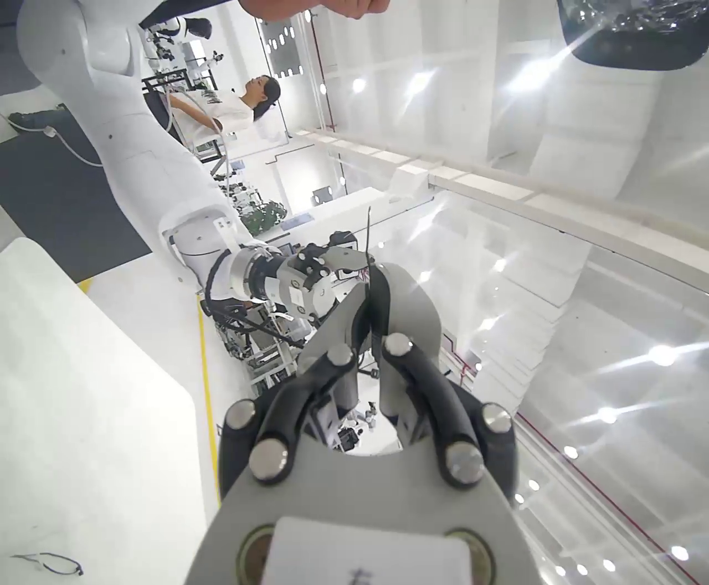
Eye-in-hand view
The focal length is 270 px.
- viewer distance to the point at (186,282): 33.6 cm
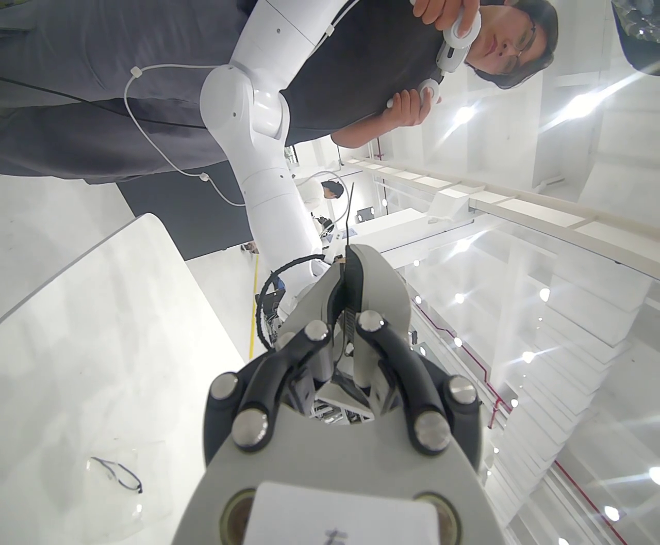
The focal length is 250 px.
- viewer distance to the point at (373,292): 11.1 cm
